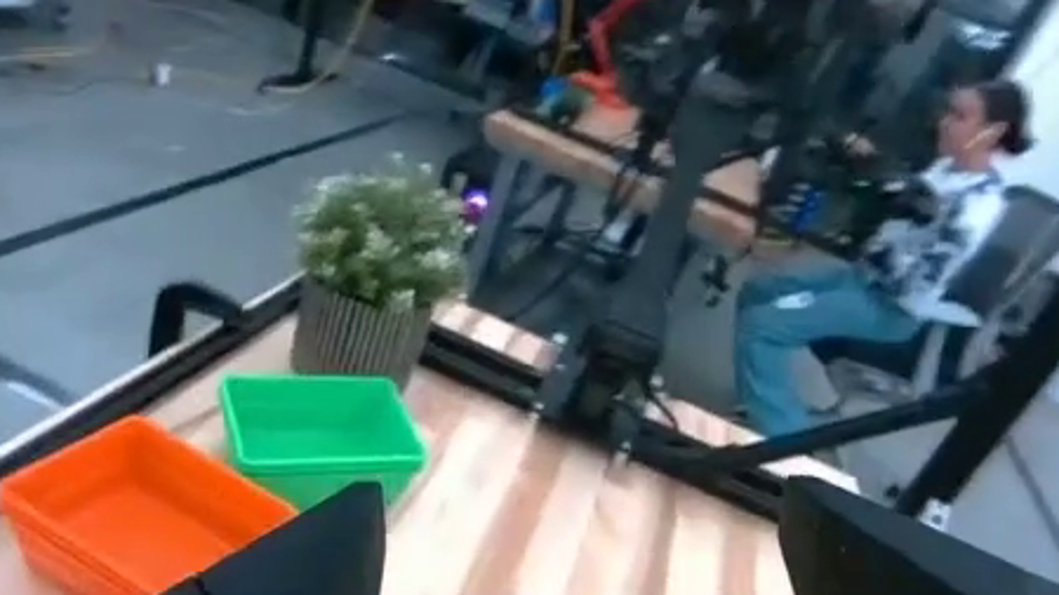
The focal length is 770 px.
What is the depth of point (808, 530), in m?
0.10
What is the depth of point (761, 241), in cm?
225.5
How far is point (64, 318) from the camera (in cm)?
218.6
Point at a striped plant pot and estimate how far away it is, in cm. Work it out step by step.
Location: (356, 339)
Edges: (297, 324), (420, 356)
Span in pixels = √((420 − 297)² + (356 − 324)²) = 127 px
True span ≈ 12.9 cm
Depth = focal length × true span / span in pixels = 770 × 12.9 / 127 = 78.2 cm
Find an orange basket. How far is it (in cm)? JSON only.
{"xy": [132, 511], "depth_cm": 57.0}
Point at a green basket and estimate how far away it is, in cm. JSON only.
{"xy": [325, 436], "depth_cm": 70.7}
